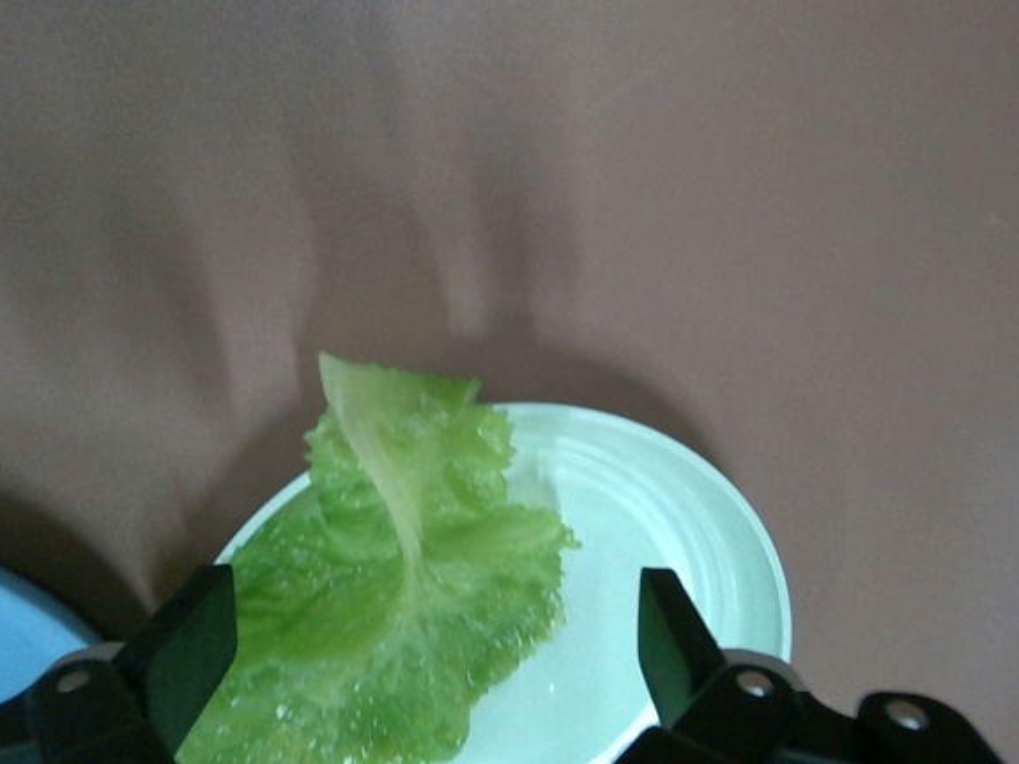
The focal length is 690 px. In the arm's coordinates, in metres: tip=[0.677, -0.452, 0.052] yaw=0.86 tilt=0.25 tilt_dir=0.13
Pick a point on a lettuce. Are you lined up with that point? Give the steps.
Lettuce: at (406, 607)
Going straight down, the gripper lands at: (425, 552)
Gap right in the image ≈ -0.006 m
Gap up in the image ≈ -0.016 m
Image right, in the arm's axes = (cos(yaw), sin(yaw)) = (cos(0.86), sin(0.86)) = (0.652, 0.758)
Image up, in the arm's axes = (-sin(yaw), cos(yaw)) = (-0.758, 0.652)
Move = gap right × image right + gap up × image up = -0.006 × (0.652, 0.758) + (-0.016) × (-0.758, 0.652) = (0.008, -0.015) m
Target = tip + move = (0.677, -0.452) + (0.008, -0.015) = (0.685, -0.467) m
Length of the move = √(0.008² + (-0.015)²) = 0.017 m
Lined up (within 0.02 m)? 0.017 < 0.02, so yes
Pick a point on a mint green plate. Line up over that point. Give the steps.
Mint green plate: at (669, 519)
Going straight down, the gripper lands at: (425, 552)
Gap right in the image ≈ 0.084 m
Gap up in the image ≈ -0.013 m (measured parallel to the ground, though from here the point appears above the landing spot)
Image right, in the arm's axes = (cos(yaw), sin(yaw)) = (cos(0.86), sin(0.86)) = (0.652, 0.758)
Image up, in the arm's axes = (-sin(yaw), cos(yaw)) = (-0.758, 0.652)
Move = gap right × image right + gap up × image up = 0.084 × (0.652, 0.758) + (-0.013) × (-0.758, 0.652) = (0.065, 0.055) m
Target = tip + move = (0.677, -0.452) + (0.065, 0.055) = (0.742, -0.397) m
Length of the move = √(0.065² + 0.055²) = 0.085 m
Lined up before moving (within 0.02 m)? 0.085 ≥ 0.02, so no
